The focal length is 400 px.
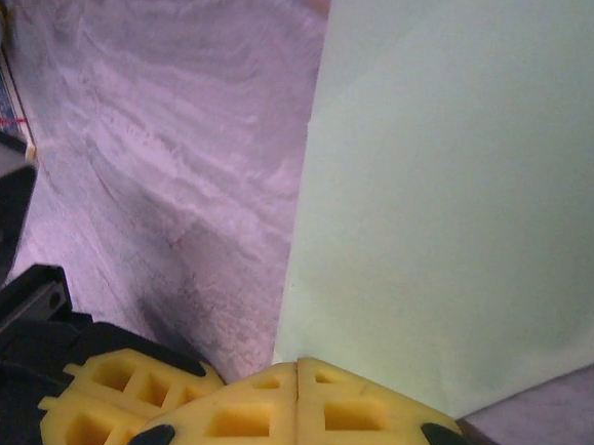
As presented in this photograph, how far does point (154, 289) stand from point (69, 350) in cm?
4.4

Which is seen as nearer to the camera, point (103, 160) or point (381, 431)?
point (381, 431)

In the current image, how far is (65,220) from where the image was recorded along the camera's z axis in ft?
0.78

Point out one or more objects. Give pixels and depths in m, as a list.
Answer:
- paper [457, 188]: 0.059 m

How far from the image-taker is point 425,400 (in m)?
0.07

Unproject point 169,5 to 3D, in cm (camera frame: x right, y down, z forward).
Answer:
(-3.3, -5.7, 10.4)

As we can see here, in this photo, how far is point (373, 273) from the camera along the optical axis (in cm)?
7.2

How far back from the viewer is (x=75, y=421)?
3.85 inches

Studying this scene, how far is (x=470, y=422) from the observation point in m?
0.07

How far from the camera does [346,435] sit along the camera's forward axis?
0.197ft

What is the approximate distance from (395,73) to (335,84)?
12 millimetres

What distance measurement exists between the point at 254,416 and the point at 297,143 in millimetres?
52

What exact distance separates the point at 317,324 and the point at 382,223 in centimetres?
3.0

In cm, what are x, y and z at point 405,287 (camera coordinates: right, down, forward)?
(1.8, 1.1, 6.8)

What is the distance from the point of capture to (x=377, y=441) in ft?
0.19

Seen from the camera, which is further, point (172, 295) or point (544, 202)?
point (172, 295)

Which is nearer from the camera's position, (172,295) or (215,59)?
(215,59)

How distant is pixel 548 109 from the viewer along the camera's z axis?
0.05 m
